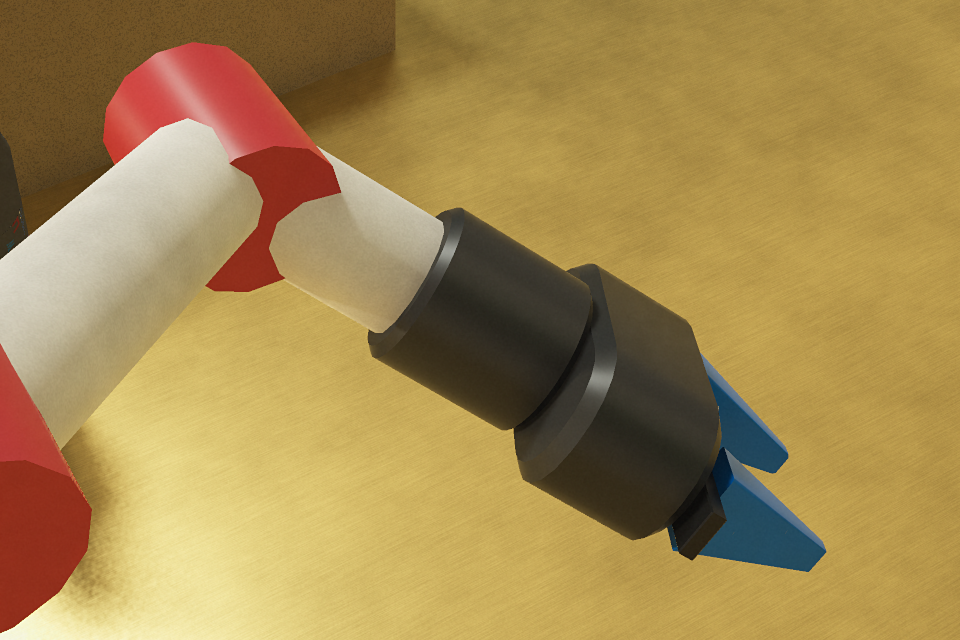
From the camera's point of view, which is nearer: pixel x=937, y=519 or pixel x=366, y=49?
Answer: pixel x=937, y=519
Tell me the distance between the camera and pixel x=419, y=247.
Answer: 50.7 centimeters
Which sits closer to the camera, pixel x=584, y=305 or pixel x=197, y=23, in this frame?
Answer: pixel x=584, y=305
